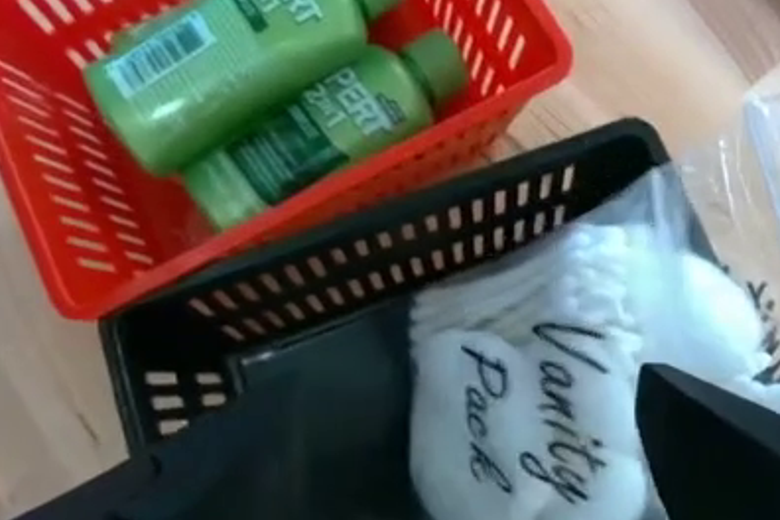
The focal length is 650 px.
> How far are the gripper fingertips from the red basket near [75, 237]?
5 inches
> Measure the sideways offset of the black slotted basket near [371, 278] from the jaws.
left 1 inch
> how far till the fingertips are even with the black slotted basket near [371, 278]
4 inches
